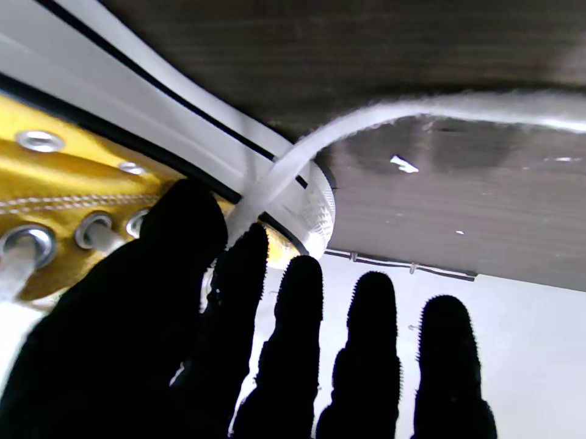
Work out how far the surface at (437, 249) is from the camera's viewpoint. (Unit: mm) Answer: 294 mm.
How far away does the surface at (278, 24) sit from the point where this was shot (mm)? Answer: 66 mm.
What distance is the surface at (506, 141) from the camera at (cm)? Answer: 9.4 cm.
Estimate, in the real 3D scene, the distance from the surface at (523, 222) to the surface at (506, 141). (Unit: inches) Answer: 3.7 in.
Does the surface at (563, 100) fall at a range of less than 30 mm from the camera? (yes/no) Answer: No.
